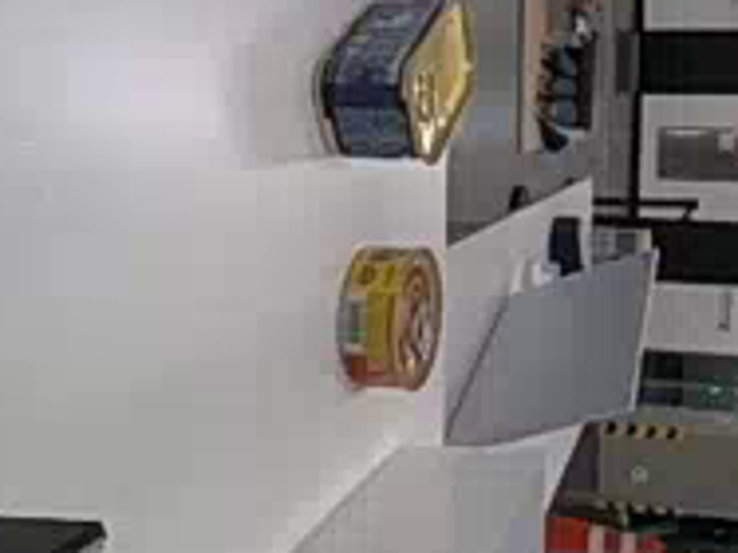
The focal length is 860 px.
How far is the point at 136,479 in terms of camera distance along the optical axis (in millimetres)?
313

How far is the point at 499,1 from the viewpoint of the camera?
13.770 feet

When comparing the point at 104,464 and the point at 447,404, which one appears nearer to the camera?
the point at 104,464

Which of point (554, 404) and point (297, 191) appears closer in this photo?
point (297, 191)

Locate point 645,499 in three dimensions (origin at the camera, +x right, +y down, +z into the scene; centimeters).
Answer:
(273.3, 222.0, 832.2)

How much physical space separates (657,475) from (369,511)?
849.9 cm

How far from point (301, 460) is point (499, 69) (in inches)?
159.82

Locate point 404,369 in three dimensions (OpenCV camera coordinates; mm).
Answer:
(20, 47, 443)

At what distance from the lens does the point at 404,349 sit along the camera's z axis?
441 millimetres

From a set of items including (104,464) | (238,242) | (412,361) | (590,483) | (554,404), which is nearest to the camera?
(104,464)

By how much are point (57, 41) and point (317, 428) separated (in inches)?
9.09

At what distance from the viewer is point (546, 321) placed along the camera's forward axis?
3.775 feet

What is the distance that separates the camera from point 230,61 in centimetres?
34.3

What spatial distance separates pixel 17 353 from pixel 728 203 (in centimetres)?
1150.3

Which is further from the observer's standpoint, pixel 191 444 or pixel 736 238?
pixel 736 238

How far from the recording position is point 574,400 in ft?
3.06

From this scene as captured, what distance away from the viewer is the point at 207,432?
0.35 metres

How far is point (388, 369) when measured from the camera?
0.44 metres

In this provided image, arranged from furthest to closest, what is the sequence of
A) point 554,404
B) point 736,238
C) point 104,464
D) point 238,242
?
point 736,238 → point 554,404 → point 238,242 → point 104,464

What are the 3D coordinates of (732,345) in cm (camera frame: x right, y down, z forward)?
(483.7, 95.6, 1090.0)

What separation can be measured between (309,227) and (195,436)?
0.12m

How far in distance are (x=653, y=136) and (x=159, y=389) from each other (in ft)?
37.57

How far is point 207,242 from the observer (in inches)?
13.30
